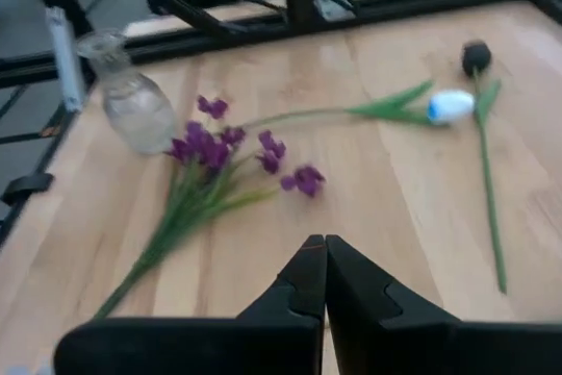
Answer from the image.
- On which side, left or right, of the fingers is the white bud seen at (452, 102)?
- Right.
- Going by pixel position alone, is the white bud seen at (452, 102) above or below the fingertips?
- Above.
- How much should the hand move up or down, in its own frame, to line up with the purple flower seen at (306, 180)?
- 5.1 centimetres down.
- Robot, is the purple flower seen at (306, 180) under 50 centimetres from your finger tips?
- Yes.
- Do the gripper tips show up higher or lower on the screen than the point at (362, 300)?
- Higher.
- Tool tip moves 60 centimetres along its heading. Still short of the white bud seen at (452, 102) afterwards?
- No.
